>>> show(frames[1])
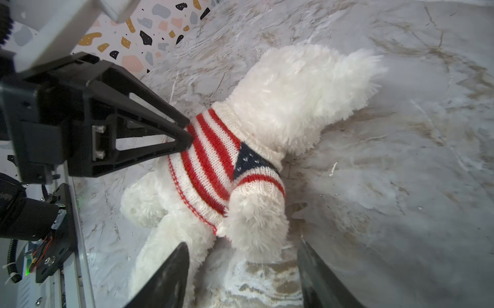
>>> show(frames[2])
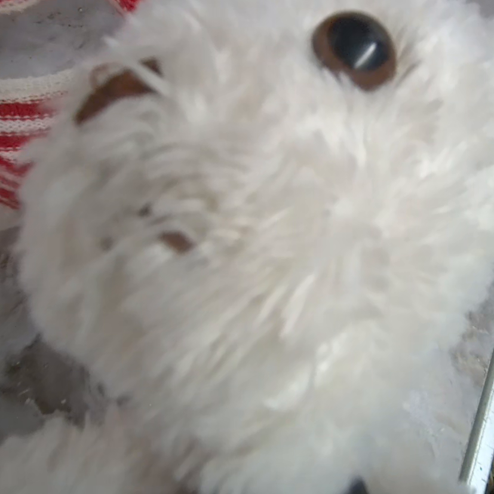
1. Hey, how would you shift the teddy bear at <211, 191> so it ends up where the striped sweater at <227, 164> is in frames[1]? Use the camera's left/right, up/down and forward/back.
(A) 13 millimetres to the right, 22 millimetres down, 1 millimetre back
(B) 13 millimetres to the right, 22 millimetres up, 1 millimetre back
(B)
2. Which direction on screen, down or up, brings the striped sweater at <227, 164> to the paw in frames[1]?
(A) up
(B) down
(B)
